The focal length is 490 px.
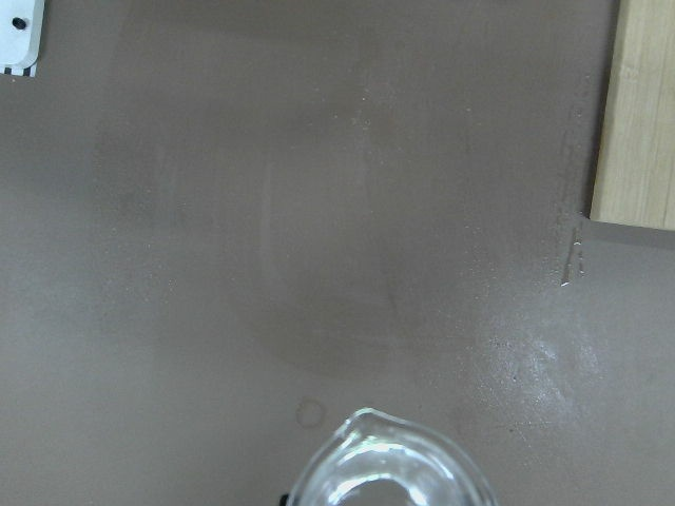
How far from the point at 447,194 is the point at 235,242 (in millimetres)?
219

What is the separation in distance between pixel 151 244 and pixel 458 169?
1.048 feet

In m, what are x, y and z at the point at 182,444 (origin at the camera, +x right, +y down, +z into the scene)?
(-0.161, 0.199, 0.503)

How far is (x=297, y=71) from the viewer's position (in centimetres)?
48.7

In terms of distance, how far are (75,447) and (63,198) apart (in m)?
0.26

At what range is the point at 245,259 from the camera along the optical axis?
49.5cm

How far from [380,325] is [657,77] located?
0.36 metres

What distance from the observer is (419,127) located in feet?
1.60

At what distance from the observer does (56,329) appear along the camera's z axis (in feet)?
1.65

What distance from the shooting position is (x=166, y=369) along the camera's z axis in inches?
19.72

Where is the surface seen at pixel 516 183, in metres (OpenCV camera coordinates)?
(0.177, -0.068, 0.487)

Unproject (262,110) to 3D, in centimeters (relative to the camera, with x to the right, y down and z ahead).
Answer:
(-7.7, -14.2, 49.0)

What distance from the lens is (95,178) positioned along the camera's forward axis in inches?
19.51

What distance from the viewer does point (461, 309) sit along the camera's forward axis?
0.49 metres

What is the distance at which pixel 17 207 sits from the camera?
0.50 metres

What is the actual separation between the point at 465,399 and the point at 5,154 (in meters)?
0.53

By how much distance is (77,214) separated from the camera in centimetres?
49.7

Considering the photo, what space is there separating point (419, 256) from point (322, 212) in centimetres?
10.8
